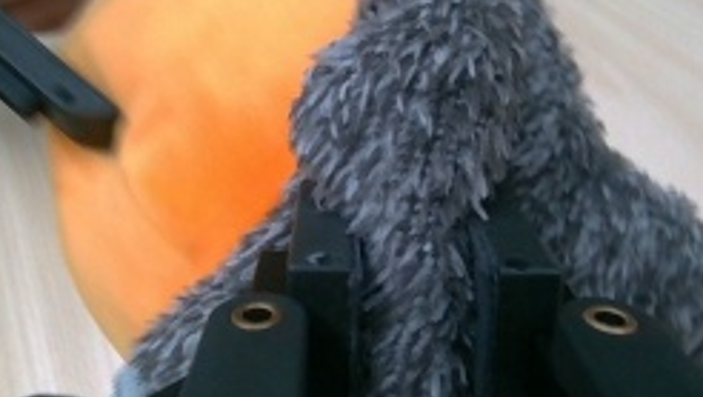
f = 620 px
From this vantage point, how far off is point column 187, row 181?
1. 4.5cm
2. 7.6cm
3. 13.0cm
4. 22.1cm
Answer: 3. 13.0cm
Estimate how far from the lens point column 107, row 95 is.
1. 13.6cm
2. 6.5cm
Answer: 1. 13.6cm
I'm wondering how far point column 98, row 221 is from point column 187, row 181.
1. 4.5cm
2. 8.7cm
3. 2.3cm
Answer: 3. 2.3cm
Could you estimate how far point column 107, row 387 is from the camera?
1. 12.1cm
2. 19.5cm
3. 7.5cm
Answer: 2. 19.5cm
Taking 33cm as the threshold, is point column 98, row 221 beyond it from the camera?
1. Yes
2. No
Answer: 2. No
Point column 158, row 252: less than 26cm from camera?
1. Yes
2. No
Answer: 1. Yes
